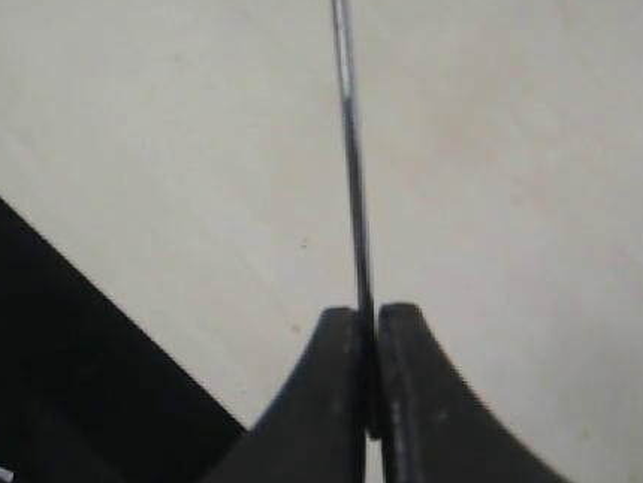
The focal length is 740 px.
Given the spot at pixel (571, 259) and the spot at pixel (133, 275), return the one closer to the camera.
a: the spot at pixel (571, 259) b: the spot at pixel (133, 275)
a: the spot at pixel (571, 259)

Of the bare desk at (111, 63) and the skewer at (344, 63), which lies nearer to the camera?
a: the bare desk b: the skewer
b: the skewer

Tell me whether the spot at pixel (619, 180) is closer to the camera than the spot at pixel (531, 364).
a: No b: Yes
b: Yes

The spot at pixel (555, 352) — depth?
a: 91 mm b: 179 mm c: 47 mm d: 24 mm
b: 179 mm

